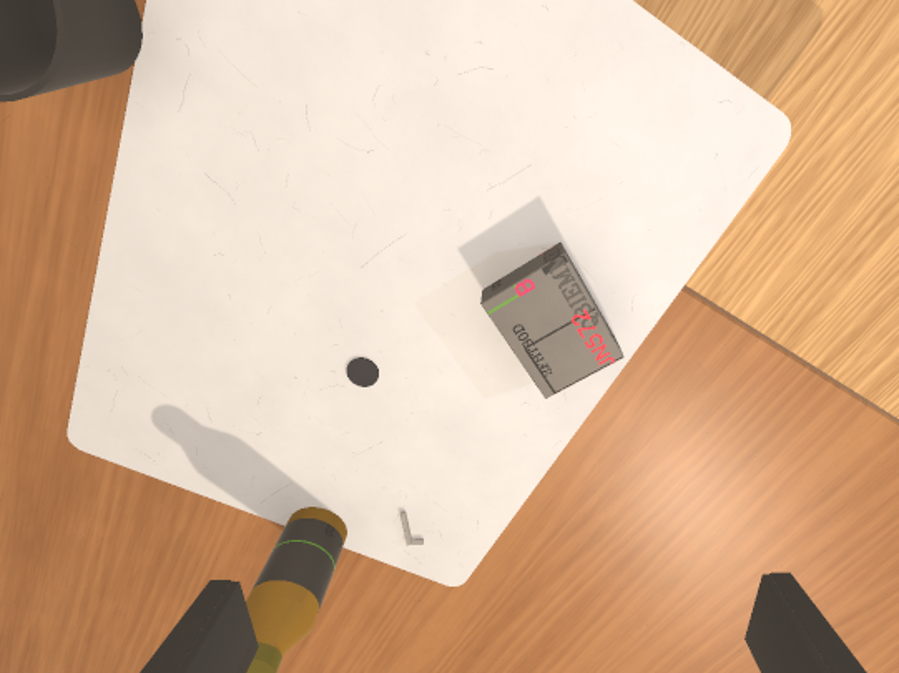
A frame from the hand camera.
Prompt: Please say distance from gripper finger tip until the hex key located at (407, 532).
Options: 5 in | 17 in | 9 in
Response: 17 in

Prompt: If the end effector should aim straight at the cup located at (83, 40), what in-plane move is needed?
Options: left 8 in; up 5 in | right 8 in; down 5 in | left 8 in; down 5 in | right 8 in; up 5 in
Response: left 8 in; up 5 in

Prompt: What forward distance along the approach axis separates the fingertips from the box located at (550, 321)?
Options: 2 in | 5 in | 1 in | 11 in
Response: 11 in

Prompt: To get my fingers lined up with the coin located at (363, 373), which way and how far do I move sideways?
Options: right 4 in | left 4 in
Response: left 4 in

